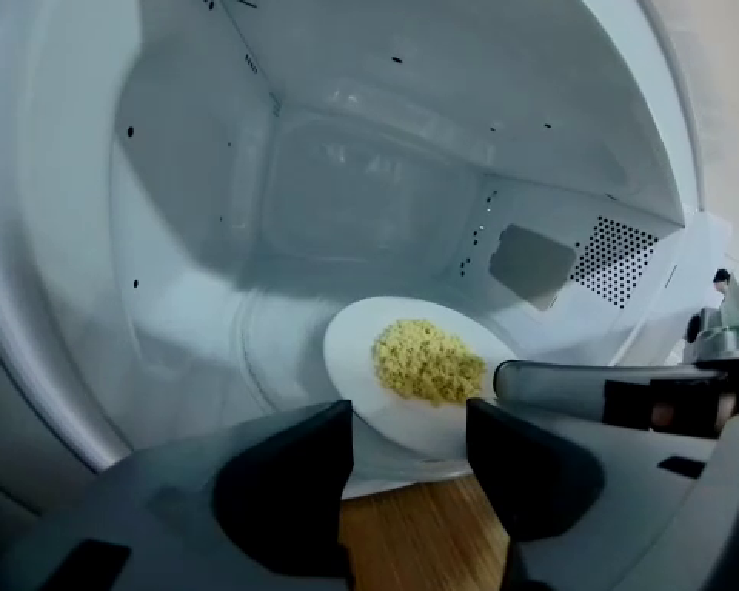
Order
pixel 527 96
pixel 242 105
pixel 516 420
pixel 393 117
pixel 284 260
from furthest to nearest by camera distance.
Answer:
pixel 284 260 → pixel 393 117 → pixel 242 105 → pixel 527 96 → pixel 516 420

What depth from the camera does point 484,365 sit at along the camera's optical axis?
13.4 cm

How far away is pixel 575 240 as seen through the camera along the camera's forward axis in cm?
16.0

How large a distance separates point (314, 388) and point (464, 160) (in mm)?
294

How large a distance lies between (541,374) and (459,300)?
0.697 feet

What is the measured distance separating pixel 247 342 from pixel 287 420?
9.4cm

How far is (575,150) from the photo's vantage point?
0.113 meters

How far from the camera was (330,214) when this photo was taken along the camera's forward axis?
0.910ft

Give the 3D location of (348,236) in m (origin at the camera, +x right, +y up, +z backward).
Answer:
(-0.028, 0.077, -0.298)

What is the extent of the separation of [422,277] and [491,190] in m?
0.162

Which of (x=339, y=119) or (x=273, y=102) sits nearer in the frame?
(x=273, y=102)

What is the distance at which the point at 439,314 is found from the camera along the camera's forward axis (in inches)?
6.14

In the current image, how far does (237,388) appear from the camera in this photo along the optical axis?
0.121m

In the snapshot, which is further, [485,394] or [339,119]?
[339,119]

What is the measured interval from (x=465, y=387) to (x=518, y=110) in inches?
7.62

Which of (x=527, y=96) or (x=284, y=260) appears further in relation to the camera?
(x=284, y=260)

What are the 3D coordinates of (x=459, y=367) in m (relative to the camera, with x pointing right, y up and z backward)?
(0.054, -0.045, -0.131)

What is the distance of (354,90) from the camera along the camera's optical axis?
159 mm

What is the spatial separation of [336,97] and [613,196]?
260mm

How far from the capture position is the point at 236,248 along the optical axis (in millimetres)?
216

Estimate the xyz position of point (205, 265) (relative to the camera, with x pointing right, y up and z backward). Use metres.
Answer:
(-0.127, 0.022, -0.165)

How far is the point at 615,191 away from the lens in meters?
0.111

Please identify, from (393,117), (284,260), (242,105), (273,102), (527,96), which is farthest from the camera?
(284,260)
